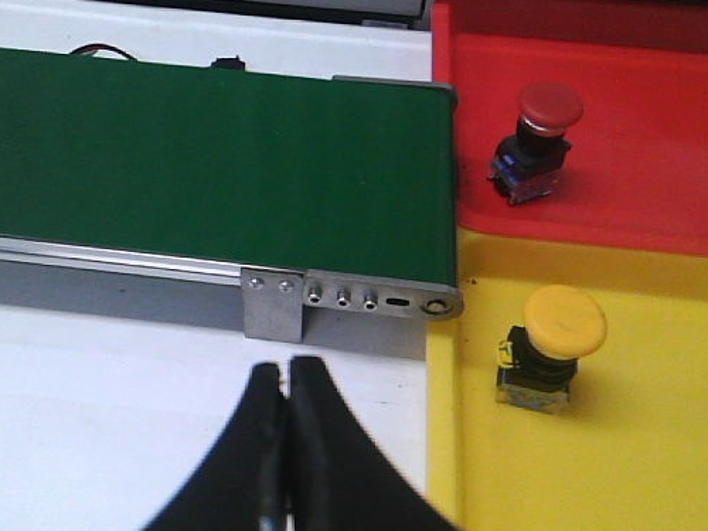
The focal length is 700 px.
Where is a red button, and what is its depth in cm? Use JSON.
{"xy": [550, 105], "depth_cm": 41.6}
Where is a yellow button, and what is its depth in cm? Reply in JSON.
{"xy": [562, 319], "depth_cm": 32.9}
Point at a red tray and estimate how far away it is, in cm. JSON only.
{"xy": [650, 180], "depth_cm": 47.9}
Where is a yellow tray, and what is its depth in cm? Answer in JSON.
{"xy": [619, 487], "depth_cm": 35.2}
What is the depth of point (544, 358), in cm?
34.0
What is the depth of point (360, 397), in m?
0.386
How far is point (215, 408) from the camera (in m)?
0.380
